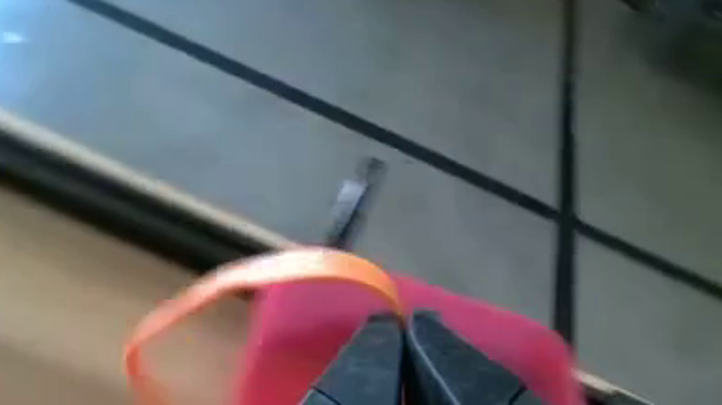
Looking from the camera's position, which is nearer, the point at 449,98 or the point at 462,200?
the point at 462,200

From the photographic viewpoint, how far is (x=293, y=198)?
60.62 inches

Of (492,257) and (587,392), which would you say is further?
(492,257)

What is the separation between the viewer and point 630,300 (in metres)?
1.750

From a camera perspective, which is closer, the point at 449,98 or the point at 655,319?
the point at 655,319

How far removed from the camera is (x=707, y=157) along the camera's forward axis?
254.0 cm

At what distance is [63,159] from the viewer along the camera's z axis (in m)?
0.279

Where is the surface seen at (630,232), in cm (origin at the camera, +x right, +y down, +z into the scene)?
(86.5, 9.8, 197.5)

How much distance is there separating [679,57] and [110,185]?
3424 millimetres

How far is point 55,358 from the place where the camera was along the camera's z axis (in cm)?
23.5

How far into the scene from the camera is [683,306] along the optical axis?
1.818m

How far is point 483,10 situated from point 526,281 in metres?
1.491

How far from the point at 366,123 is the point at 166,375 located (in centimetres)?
164.5

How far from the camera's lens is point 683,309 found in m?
1.805

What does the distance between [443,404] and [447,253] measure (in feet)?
5.081

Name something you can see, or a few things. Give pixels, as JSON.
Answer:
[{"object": "orange rubber band", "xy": [244, 300]}]

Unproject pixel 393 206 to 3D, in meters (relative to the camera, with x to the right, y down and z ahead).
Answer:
(0.085, 0.011, 1.646)

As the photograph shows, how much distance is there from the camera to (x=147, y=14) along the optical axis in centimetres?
184.2
